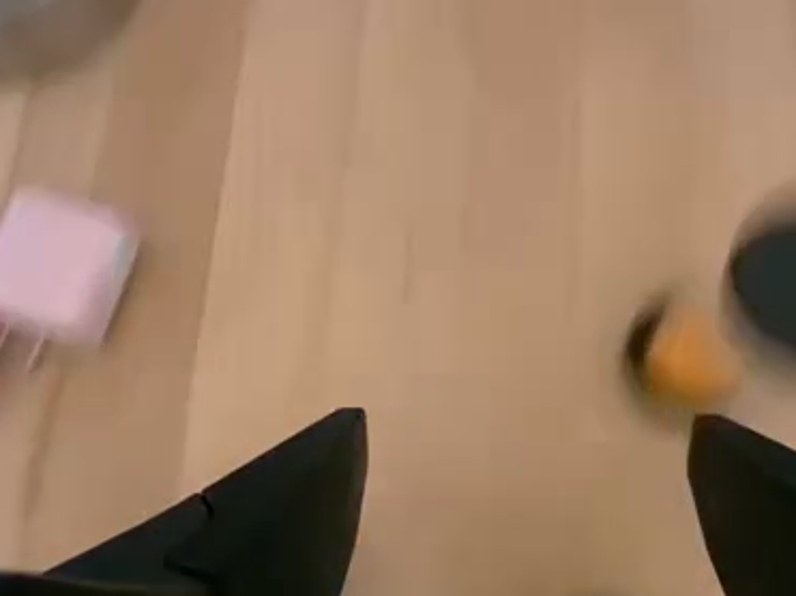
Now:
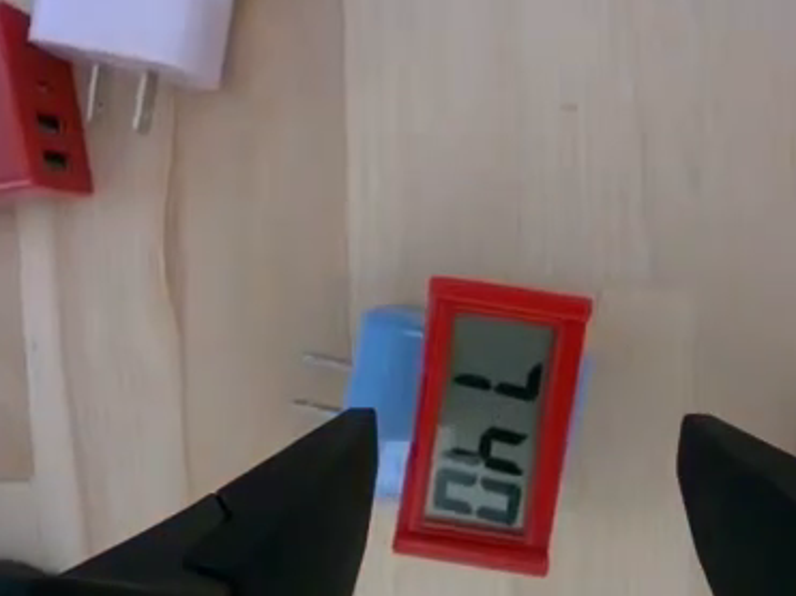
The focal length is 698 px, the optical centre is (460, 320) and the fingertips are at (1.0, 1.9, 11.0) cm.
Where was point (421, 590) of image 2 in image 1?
out of view
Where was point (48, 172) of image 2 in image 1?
out of view
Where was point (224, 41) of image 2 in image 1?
[112, 311]
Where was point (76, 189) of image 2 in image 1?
out of view
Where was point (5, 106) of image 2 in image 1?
out of view
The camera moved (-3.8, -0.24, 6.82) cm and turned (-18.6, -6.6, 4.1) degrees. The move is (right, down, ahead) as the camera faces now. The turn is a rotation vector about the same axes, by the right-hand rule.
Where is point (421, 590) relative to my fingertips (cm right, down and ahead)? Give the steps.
In image 1: out of view, so can't triangulate
Estimated depth ≈ 19.7 cm
Right of the camera = (x − centre x) × depth ÷ focal length = (421 − 460) × 19.7 ÷ 698 = -1.1 cm
Down from the camera = (y − centre y) × depth ÷ focal length = (590 − 320) × 19.7 ÷ 698 = 7.6 cm
Offset = (right, down, depth) − fingertips = (-1.1, 7.6, 19.7) − (1.0, 1.9, 11.0) = (-2.1, 5.7, 8.7) cm
Would closing now pinch that exact spot? no
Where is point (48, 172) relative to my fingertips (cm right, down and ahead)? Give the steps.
In image 1: out of view, so can't triangulate
Estimated depth ≈ 17.4 cm
Right of the camera = (x − centre x) × depth ÷ focal length = (48 − 460) × 17.4 ÷ 698 = -10.3 cm
Down from the camera = (y − centre y) × depth ÷ focal length = (172 − 320) × 17.4 ÷ 698 = -3.7 cm
Offset = (right, down, depth) − fingertips = (-10.3, -3.7, 17.4) − (1.0, 1.9, 11.0) = (-11.3, -5.6, 6.4) cm
Would closing now pinch that exact spot? no
